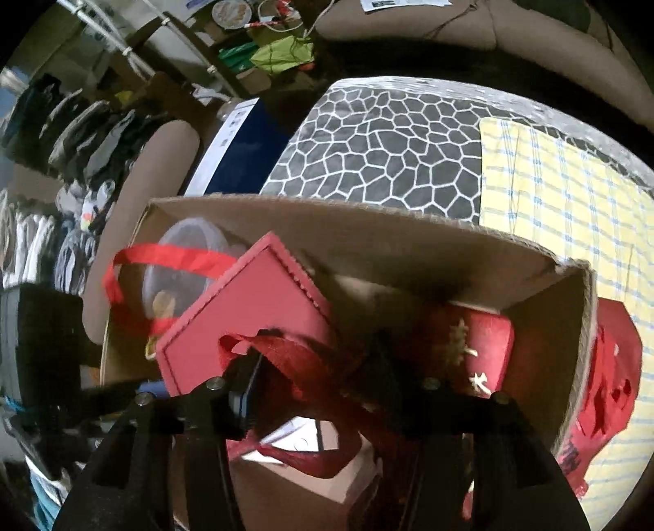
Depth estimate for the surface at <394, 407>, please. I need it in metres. 0.070 metres
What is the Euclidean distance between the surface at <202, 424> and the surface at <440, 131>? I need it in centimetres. 35.8 centimetres
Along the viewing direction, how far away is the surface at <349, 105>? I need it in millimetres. 330 millimetres
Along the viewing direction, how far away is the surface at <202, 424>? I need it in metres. 0.058 metres
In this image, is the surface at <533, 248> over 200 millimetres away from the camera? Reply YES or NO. NO
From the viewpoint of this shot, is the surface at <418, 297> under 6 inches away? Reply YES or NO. NO
